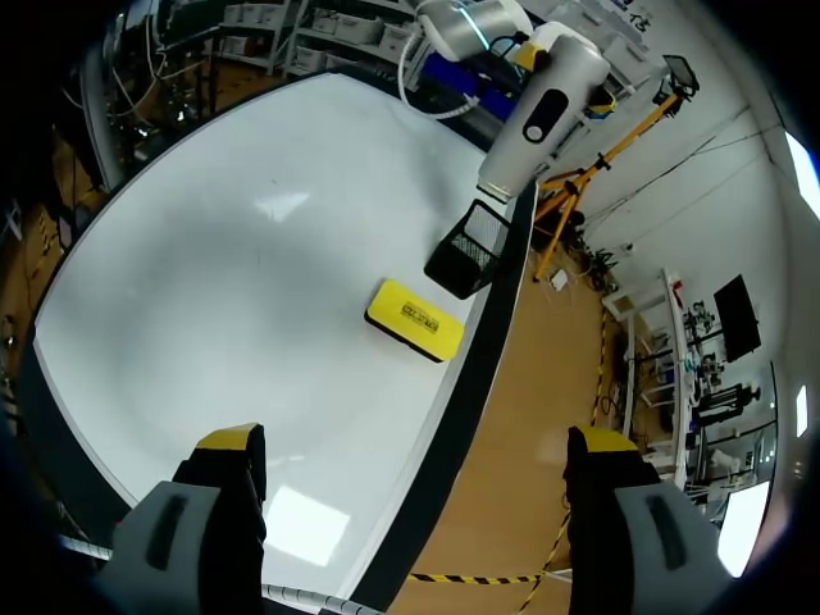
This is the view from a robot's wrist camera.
Measured from the camera, the farther of the yellow eraser near [400, 313] and the black holder is the black holder.
A ruler laid along the yellow eraser near [400, 313] would read about 10.8 centimeters.
